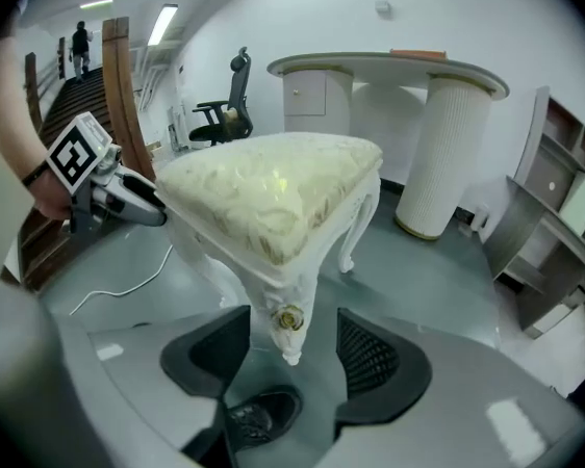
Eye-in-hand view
which farther the spot at pixel [169, 123] or the spot at pixel [363, 131]	The spot at pixel [169, 123]
the spot at pixel [305, 125] distance to camera	28.4 inches
the spot at pixel [195, 283] distance from lens	21.5 inches
the spot at pixel [360, 297] vs the spot at pixel [400, 102] closest	The spot at pixel [360, 297]
3D distance between the spot at pixel [169, 123] and the spot at pixel [305, 125]	178.5 inches
the spot at pixel [148, 236] z-depth	30.9 inches
